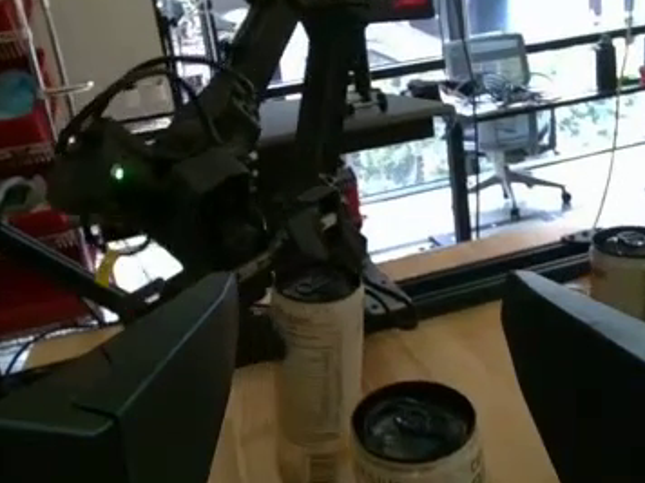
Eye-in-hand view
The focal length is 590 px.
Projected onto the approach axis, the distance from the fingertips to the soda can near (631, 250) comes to 9.8 inches.
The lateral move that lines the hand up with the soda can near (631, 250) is 7.4 inches to the right.
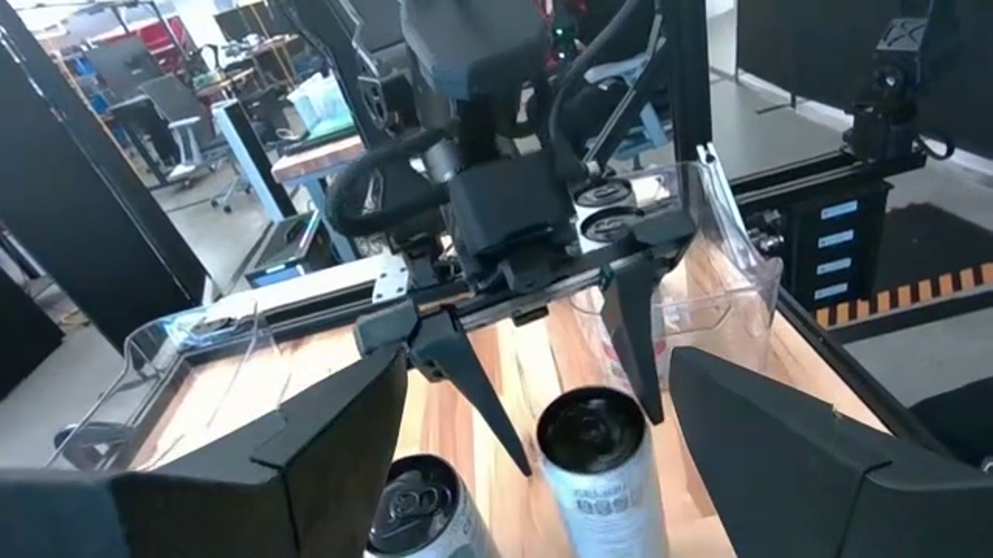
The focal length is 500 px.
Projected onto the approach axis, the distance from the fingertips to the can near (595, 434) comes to 4.3 inches.
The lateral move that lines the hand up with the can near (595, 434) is 1.4 inches to the right.
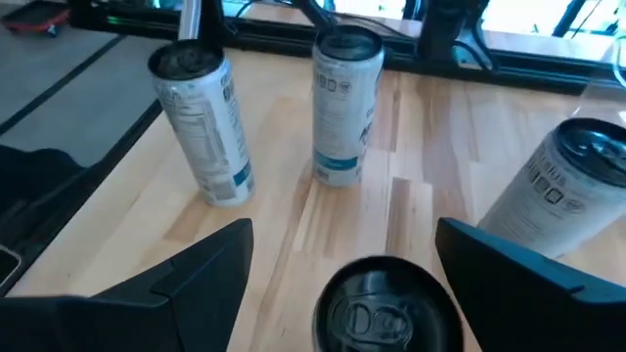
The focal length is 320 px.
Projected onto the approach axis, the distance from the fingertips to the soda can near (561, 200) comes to 2.7 inches.
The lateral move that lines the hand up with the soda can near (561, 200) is 5.1 inches to the right.
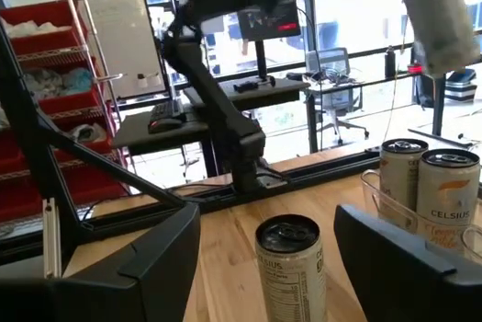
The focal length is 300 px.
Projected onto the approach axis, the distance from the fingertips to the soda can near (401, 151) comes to 10.1 inches.
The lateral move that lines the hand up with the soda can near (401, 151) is 7.3 inches to the right.
